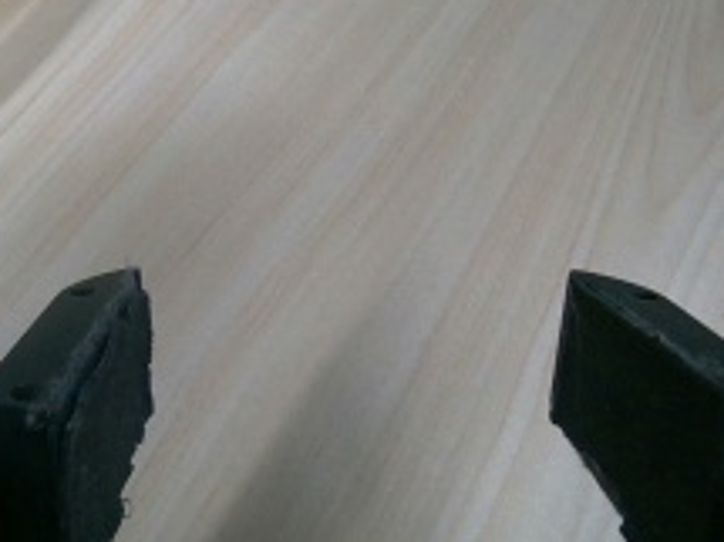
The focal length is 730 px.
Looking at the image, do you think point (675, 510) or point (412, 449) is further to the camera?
point (412, 449)

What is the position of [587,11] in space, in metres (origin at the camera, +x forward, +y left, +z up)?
(0.233, -0.069, 0.080)

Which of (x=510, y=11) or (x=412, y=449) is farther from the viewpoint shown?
(x=510, y=11)

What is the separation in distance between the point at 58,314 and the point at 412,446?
9.6 cm

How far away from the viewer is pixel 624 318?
88mm

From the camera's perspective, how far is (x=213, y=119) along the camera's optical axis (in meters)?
0.187

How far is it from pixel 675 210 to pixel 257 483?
13.3cm

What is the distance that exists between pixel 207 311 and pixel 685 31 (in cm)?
17.5

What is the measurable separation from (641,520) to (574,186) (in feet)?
0.425

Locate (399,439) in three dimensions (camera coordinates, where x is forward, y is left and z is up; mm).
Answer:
(160, -8, -37)

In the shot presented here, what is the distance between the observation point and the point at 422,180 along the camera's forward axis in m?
0.192

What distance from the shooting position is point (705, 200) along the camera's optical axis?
208mm

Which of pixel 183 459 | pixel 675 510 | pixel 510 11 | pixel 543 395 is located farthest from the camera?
pixel 510 11

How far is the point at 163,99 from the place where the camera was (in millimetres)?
187

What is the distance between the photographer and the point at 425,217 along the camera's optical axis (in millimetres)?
187

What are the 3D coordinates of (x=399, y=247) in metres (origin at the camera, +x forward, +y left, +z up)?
(0.182, -0.009, 0.006)

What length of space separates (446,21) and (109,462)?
176 millimetres

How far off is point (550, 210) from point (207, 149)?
3.55 inches

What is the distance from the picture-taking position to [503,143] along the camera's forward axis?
203mm

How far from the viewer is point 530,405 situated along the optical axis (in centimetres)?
17.0

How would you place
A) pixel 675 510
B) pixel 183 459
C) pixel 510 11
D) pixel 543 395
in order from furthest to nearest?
1. pixel 510 11
2. pixel 543 395
3. pixel 183 459
4. pixel 675 510

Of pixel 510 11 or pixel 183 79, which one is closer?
pixel 183 79

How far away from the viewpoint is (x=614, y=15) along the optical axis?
235 millimetres
